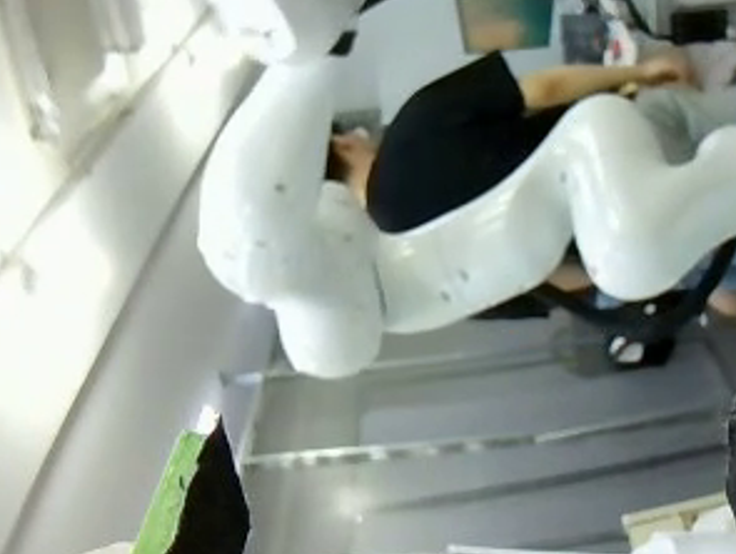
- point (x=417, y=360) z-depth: 4.49 m.
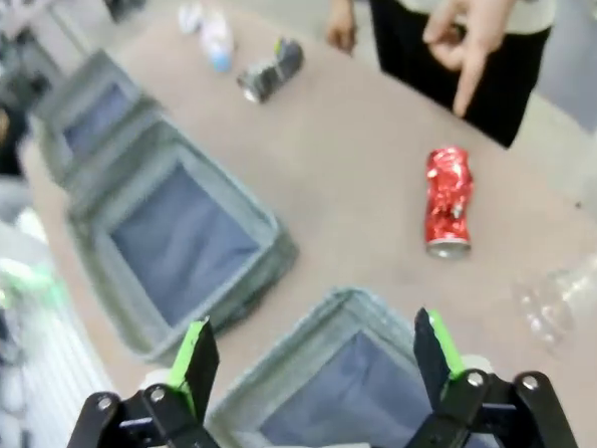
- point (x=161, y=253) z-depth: 0.48 m.
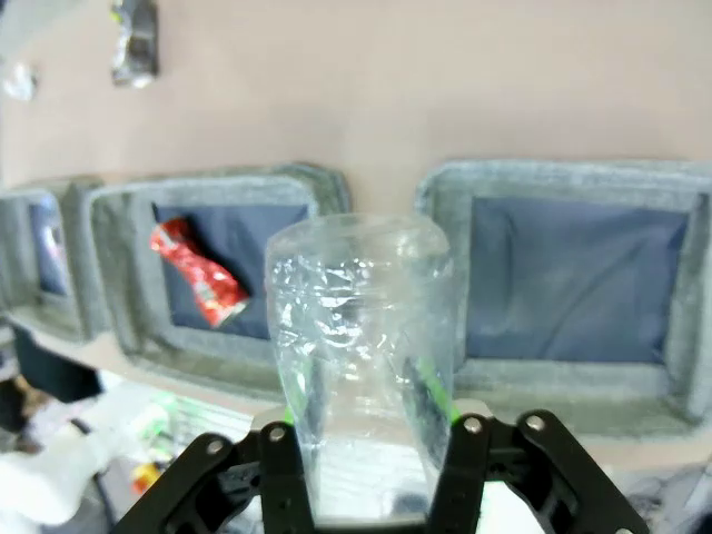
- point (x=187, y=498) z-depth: 0.08 m.
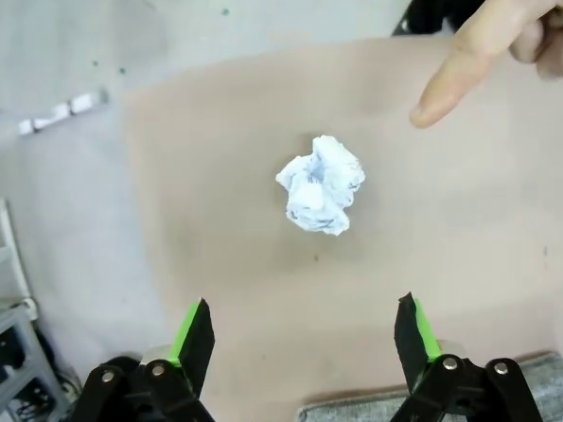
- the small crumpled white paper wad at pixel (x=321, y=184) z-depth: 0.20 m.
